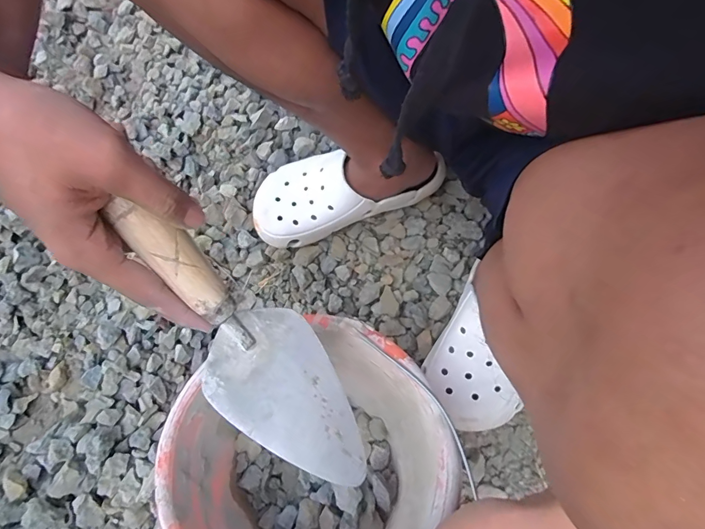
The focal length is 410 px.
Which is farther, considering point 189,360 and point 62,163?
point 189,360

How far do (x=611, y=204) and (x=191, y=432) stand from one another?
0.37 m

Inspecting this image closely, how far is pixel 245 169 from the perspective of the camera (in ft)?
1.92

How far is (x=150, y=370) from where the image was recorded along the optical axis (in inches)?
18.96

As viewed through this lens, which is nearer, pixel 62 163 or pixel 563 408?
pixel 563 408

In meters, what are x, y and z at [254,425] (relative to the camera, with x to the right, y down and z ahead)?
(-0.074, 0.120, 0.301)

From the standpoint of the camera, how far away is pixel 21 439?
0.47 metres

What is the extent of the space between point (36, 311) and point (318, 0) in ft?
1.78

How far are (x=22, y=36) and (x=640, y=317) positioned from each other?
0.29 meters

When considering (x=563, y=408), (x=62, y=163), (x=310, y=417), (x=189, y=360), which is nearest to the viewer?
(x=563, y=408)

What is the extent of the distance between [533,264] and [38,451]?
55.2 centimetres

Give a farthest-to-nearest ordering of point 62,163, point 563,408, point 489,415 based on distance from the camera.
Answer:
1. point 489,415
2. point 62,163
3. point 563,408

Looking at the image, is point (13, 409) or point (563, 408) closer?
point (563, 408)

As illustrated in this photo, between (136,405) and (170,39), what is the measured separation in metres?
0.60

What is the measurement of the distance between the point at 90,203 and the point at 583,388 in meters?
0.21

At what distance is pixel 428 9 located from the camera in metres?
0.17

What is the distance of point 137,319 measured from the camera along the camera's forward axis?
0.51m

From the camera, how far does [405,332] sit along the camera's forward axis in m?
0.55

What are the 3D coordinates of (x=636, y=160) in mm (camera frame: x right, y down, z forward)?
(83, -31, 131)

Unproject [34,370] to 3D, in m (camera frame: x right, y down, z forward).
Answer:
(-0.413, 0.137, 0.497)

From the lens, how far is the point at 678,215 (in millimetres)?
101

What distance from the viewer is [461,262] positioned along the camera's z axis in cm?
56.4

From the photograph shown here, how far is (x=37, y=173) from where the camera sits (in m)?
0.17
